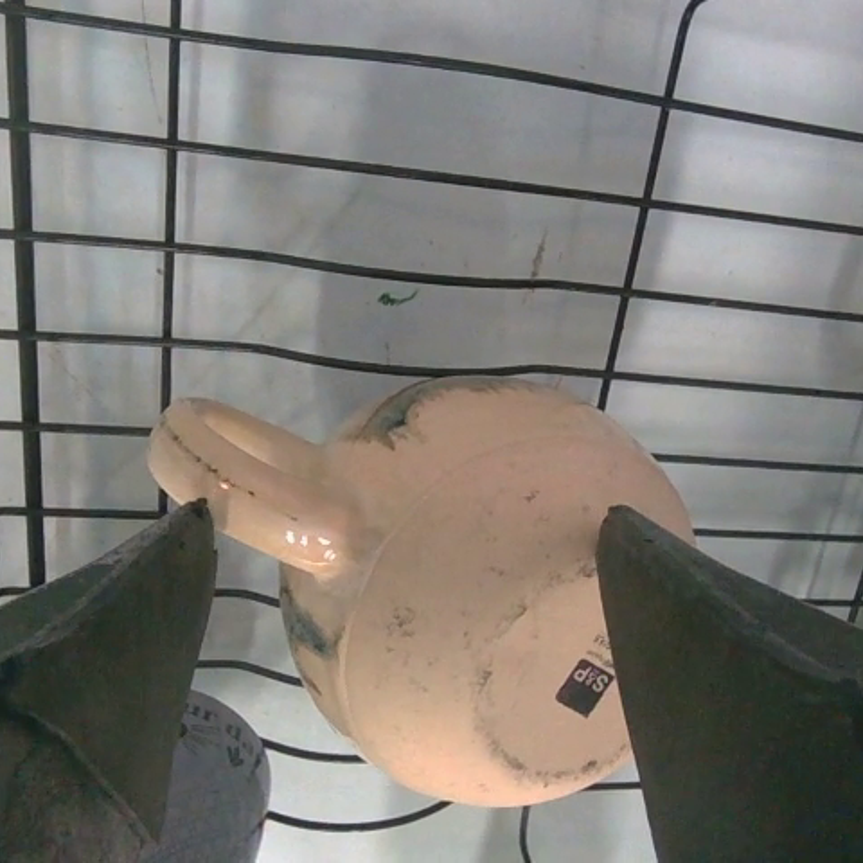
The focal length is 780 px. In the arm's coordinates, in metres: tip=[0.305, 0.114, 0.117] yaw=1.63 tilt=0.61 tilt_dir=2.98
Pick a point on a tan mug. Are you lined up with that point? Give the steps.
Tan mug: at (425, 520)
Where the gripper would land if lowered vertically: (400, 510)
Error right in the picture ≈ 0.005 m
Error up in the picture ≈ -0.001 m
Picture right, in the arm's axes = (cos(yaw), sin(yaw)) = (cos(1.63), sin(1.63)) = (-0.059, 0.998)
Picture up, in the arm's axes = (-sin(yaw), cos(yaw)) = (-0.998, -0.059)
Move = error right · picture right + error up · picture up = 0.005 · (-0.059, 0.998) + (-0.001) · (-0.998, -0.059) = (0.001, 0.005) m
Target = tip + move = (0.305, 0.114) + (0.001, 0.005) = (0.306, 0.119) m
Distance to move = √(0.001² + 0.005²) = 0.005 m
Lined up (within 0.02 m)? 0.005 < 0.02, so yes
